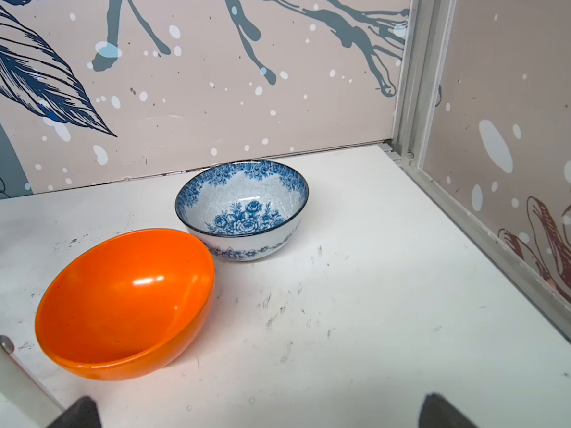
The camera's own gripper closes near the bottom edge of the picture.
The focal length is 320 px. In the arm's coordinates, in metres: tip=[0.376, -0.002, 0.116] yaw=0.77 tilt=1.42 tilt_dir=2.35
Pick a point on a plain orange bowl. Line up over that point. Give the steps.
Plain orange bowl: at (125, 305)
Going straight down, the gripper lands: below the image
Gap right in the image ≈ -0.104 m
Gap up in the image ≈ 0.121 m
Image right, in the arm's axes = (cos(yaw), sin(yaw)) = (cos(0.77), sin(0.77)) = (0.718, 0.696)
Image up, in the arm's axes = (-sin(yaw), cos(yaw)) = (-0.696, 0.718)
Move = gap right * image right + gap up * image up = -0.104 * (0.718, 0.696) + 0.121 * (-0.696, 0.718) = (-0.159, 0.014) m
Target = tip + move = (0.376, -0.002) + (-0.159, 0.014) = (0.217, 0.012) m
Length of the move = sqrt((-0.159)^2 + 0.014^2) = 0.160 m
Lined up before moving (within 0.02 m)? 0.160 >= 0.02, so no
